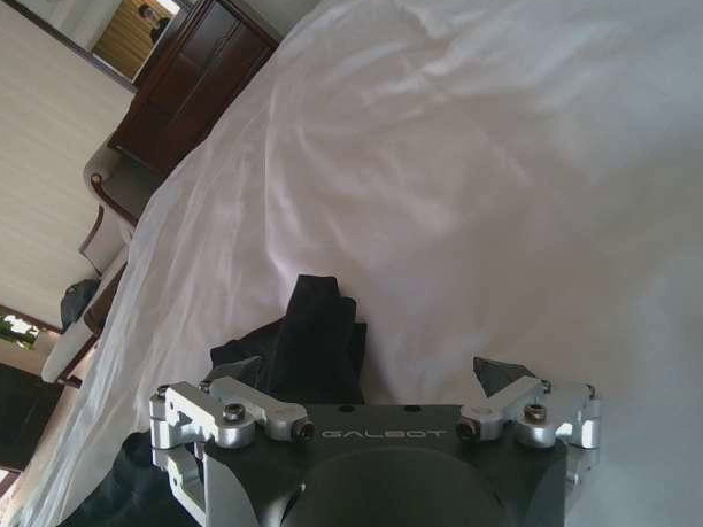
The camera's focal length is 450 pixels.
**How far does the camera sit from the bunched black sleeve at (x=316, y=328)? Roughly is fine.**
0.31 metres

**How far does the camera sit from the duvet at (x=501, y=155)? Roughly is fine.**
0.30 metres

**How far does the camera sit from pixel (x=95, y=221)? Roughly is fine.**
3.48 metres

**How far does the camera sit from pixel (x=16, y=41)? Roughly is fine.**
2.76 metres

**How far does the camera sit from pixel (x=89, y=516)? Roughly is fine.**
0.46 metres

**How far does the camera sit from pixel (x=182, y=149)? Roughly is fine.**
2.84 metres

